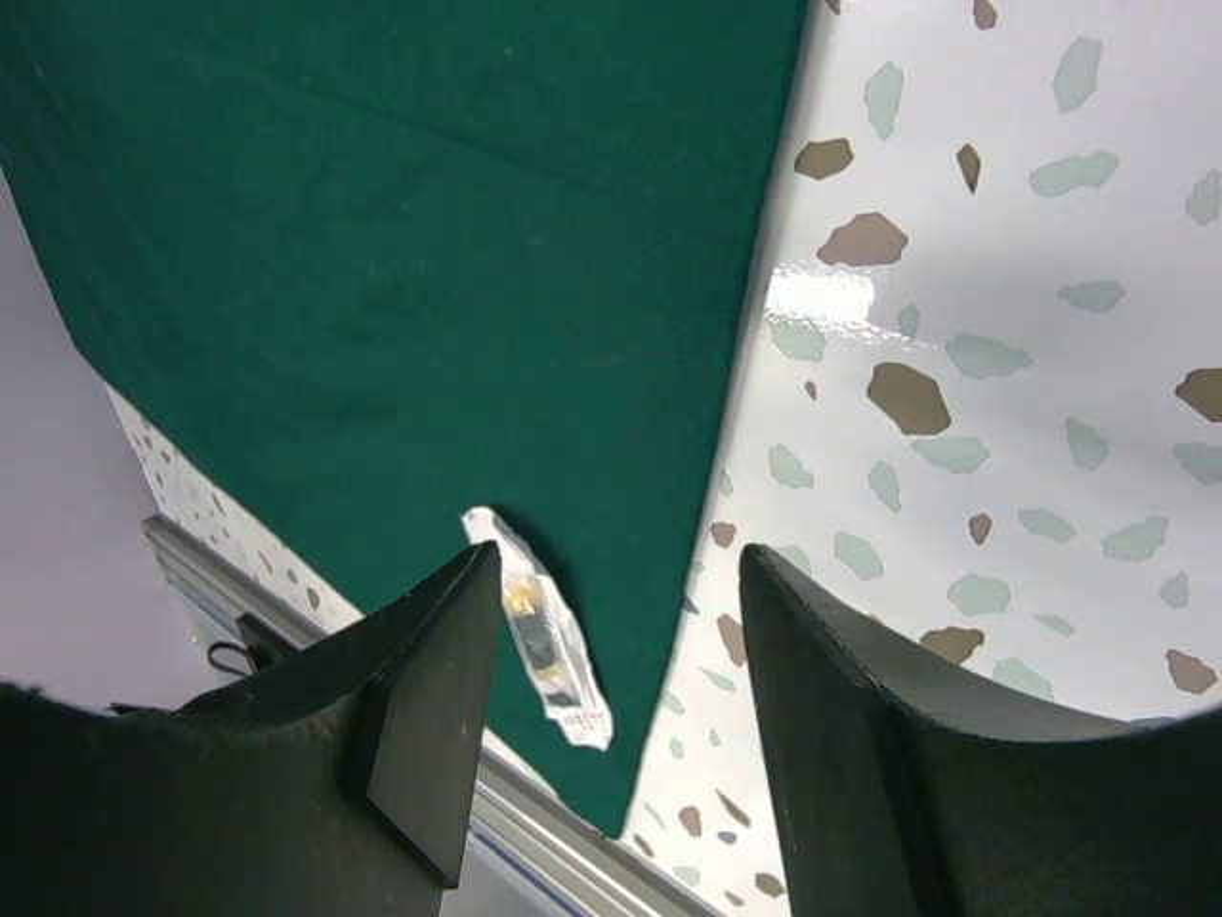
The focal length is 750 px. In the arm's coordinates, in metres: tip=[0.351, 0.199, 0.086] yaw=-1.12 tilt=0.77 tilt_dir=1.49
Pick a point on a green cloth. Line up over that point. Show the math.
Green cloth: pixel (409, 256)
Where the gripper would land: (804, 429)
Gap right in the picture ≈ -0.159 m
Gap up in the picture ≈ 0.021 m
Picture right, in the arm's axes = (cos(yaw), sin(yaw)) = (cos(-1.12), sin(-1.12)) = (0.436, -0.900)
Picture up, in the arm's axes = (-sin(yaw), cos(yaw)) = (0.900, 0.436)
Move = gap right · picture right + gap up · picture up = -0.159 · (0.436, -0.900) + 0.021 · (0.900, 0.436) = (-0.050, 0.152) m
Target = tip + move = (0.351, 0.199) + (-0.050, 0.152) = (0.301, 0.351) m
Distance to move = √((-0.050)² + 0.152²) = 0.160 m
Already lined up (within 0.02 m)? 0.160 ≥ 0.02, so no
